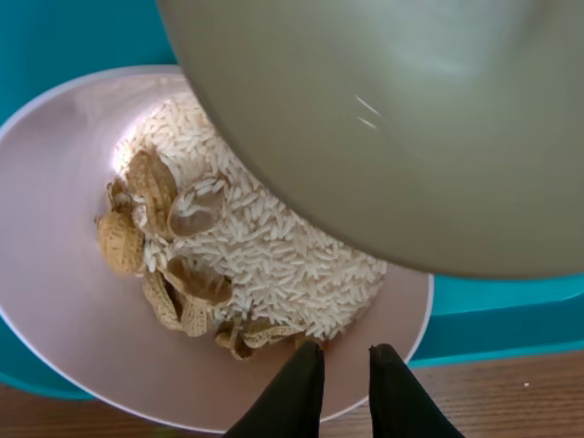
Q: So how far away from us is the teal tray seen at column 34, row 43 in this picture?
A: 12.1 centimeters
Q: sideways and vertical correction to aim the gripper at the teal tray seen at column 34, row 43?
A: Left 9.6 centimeters, then up 6.8 centimeters
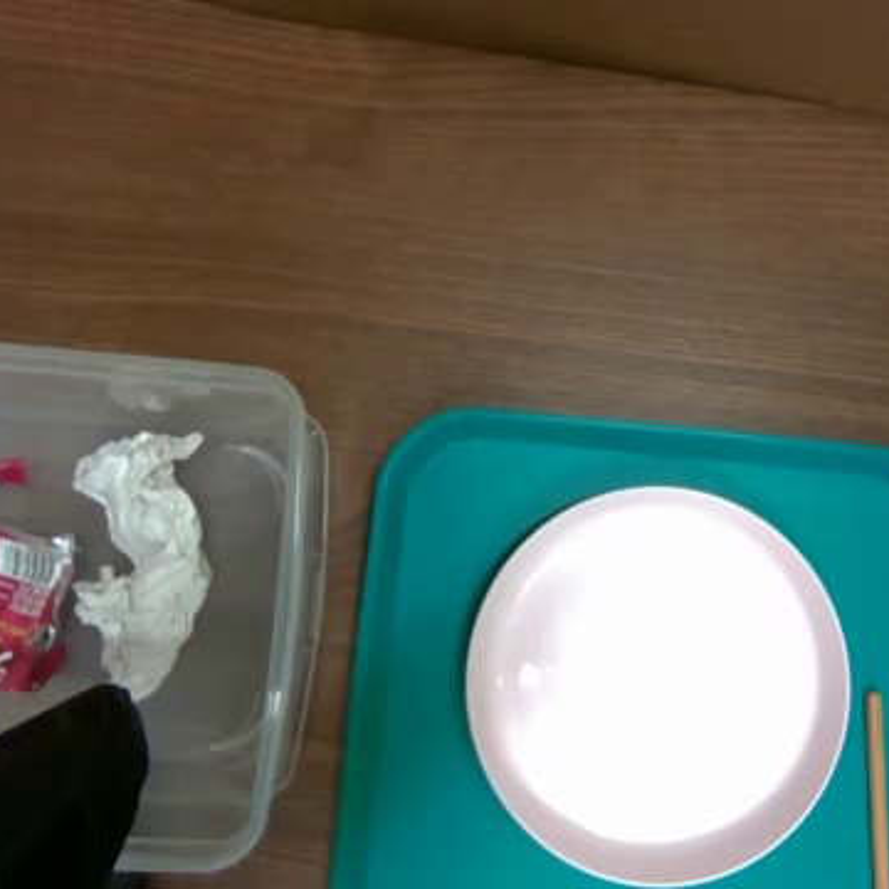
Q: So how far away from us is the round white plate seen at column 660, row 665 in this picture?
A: 40.1 centimeters
